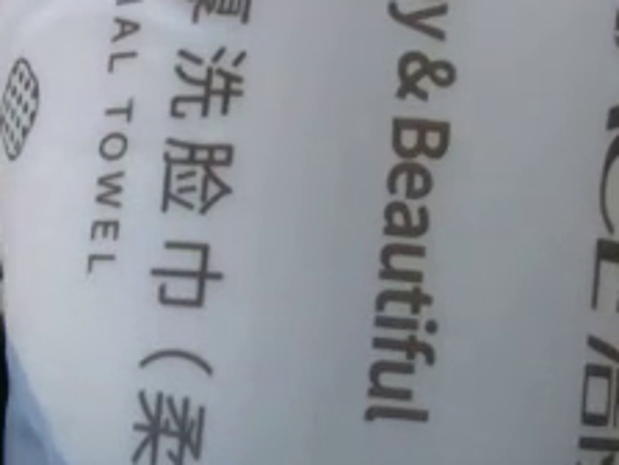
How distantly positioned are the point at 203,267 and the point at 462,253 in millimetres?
22

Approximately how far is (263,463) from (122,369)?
0.048ft

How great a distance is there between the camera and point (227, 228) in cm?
7.8

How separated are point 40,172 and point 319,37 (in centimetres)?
2.8

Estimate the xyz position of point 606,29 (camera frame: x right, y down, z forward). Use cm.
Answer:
(2.5, -1.7, 8.0)

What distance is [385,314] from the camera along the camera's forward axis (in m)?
0.076

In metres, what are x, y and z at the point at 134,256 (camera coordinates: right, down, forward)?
(-0.015, 0.002, 0.079)

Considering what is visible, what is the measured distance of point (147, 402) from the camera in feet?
0.249

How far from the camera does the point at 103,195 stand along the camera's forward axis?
0.080 meters

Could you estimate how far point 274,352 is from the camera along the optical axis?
7.6cm

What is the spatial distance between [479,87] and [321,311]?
2.3 centimetres

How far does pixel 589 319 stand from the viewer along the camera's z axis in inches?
3.09

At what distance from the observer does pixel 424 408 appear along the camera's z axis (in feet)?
0.248

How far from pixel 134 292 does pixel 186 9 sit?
2.5cm

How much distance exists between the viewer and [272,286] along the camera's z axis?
0.253 ft

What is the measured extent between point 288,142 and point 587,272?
28mm

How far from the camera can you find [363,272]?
0.077 meters

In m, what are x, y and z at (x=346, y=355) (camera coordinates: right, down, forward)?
(0.003, 0.010, 0.076)
